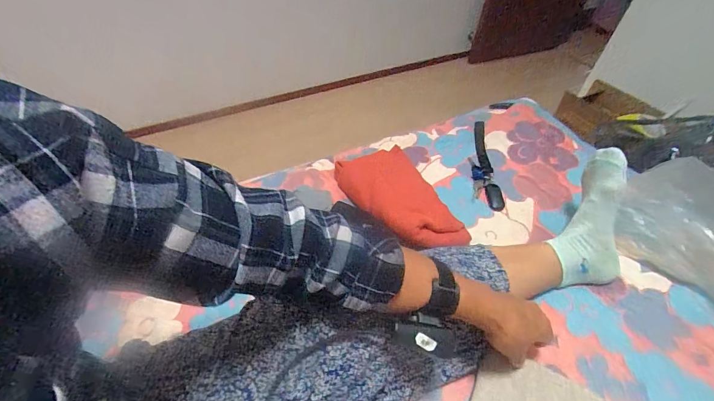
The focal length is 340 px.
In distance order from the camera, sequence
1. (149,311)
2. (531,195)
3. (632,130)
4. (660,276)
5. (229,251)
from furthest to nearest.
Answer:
(632,130)
(531,195)
(660,276)
(149,311)
(229,251)

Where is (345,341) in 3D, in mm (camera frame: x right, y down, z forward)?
(-13, 154, 370)

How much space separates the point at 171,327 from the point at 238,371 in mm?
215

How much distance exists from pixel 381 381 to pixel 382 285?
158 mm

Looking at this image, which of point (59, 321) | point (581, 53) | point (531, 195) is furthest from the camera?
point (581, 53)

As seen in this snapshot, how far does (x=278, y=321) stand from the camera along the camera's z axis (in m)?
0.379

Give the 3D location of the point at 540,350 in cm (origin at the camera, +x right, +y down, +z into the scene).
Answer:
(26.7, 21.9, 49.4)

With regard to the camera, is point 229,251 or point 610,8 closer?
point 229,251

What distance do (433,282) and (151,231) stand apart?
0.874 feet

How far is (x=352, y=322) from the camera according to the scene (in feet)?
1.238

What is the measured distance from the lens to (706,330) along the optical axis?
1.643ft

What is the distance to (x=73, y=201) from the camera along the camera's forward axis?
0.159m

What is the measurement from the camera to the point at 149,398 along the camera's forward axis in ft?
1.143

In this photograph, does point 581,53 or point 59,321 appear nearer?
point 59,321

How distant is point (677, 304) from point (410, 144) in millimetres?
544

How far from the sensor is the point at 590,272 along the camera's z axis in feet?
1.785

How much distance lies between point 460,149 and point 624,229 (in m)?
0.326

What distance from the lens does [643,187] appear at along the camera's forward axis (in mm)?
580

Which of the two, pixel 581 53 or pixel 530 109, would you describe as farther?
pixel 581 53

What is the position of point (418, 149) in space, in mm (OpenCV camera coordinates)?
(139, -115, 761)

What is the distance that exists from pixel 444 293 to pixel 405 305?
4.5cm

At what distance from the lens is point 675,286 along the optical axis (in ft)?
1.805

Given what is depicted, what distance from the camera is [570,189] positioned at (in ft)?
2.244
